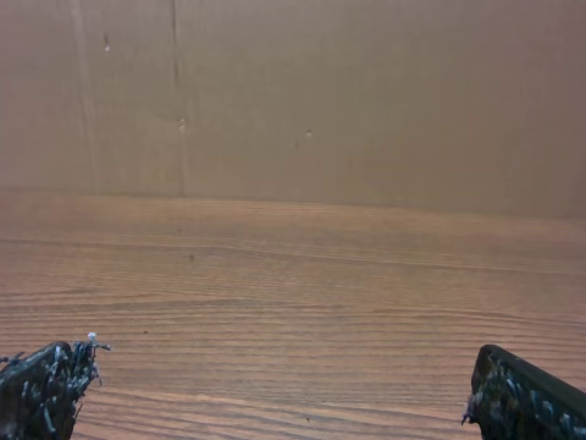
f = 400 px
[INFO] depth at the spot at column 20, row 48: 0.55 m
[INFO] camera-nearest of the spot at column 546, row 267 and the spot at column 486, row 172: the spot at column 546, row 267
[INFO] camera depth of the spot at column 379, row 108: 0.58 m
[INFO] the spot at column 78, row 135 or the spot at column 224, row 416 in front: the spot at column 224, row 416
